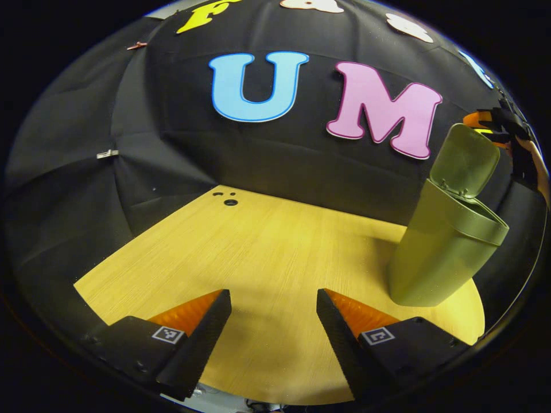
Input: Report the point-to-point distance between the spot at pixel x=323, y=106 and the spot at pixel x=240, y=92. Answer in m.
Output: Best guess: 0.279 meters.
Input: Report the point-to-point distance between the spot at pixel x=305, y=201 and the spot at pixel x=161, y=269. Answer in m.
Output: Best guess: 0.564 meters.
Input: Report the point-to-point distance between the spot at pixel x=151, y=182 and the spot at pixel x=349, y=105. Answer in m.
Output: Best guess: 0.862 meters.
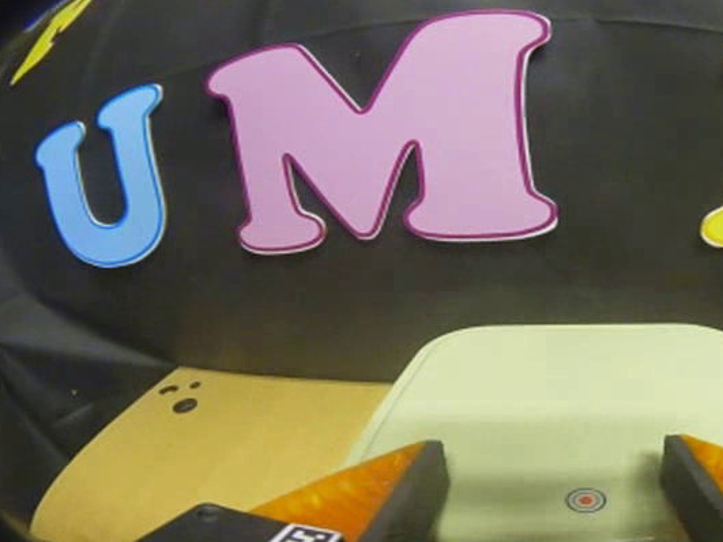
Input: Report the point-to-point distance between the spot at pixel x=234, y=151 and the spot at pixel x=238, y=458. Answer in m.
Output: Best guess: 0.472 meters.
Input: Report the point-to-point distance between the spot at pixel x=568, y=282 and the spot at pixel x=435, y=230. Answer in m.
Output: Best guess: 0.162 meters.
Input: Report the point-to-point distance between the spot at pixel x=278, y=509 and the spot at pixel x=530, y=222. Answer in m.
Output: Best guess: 0.378 meters.
